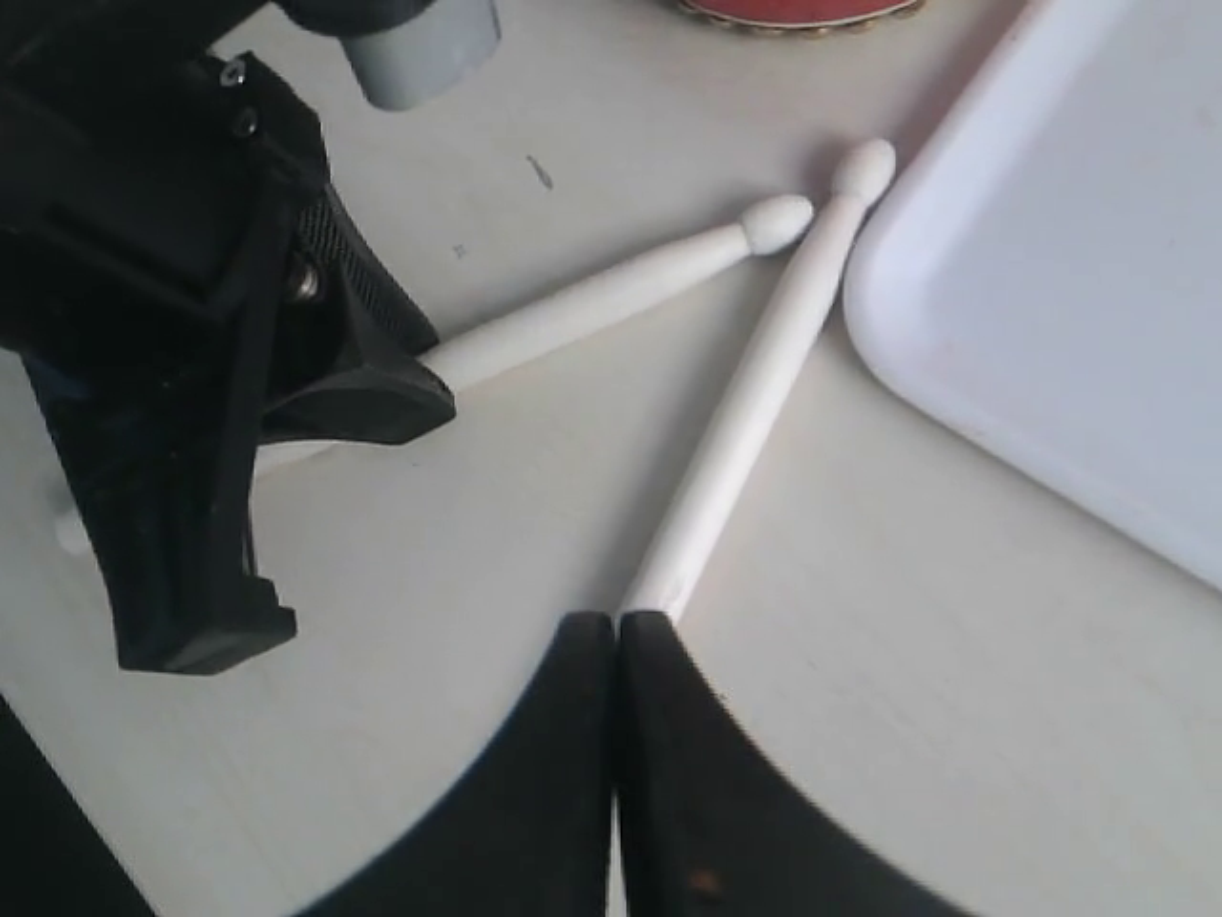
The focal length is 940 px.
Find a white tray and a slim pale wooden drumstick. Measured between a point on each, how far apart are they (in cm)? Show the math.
White tray: pixel (1033, 295), depth ~ 22.8 cm
Slim pale wooden drumstick: pixel (804, 297), depth ~ 23.8 cm
Offset across the image ~ 5.3 cm
Depth offset = 23.8 - 22.8 = 1.0 cm
Total distance = sqrt(offset across the image**2 + depth offset**2) = sqrt(5.3**2 + 1.0**2) = 5.4 cm
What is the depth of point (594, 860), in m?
0.067
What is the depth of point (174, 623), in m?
0.152
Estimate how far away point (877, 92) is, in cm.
25.2
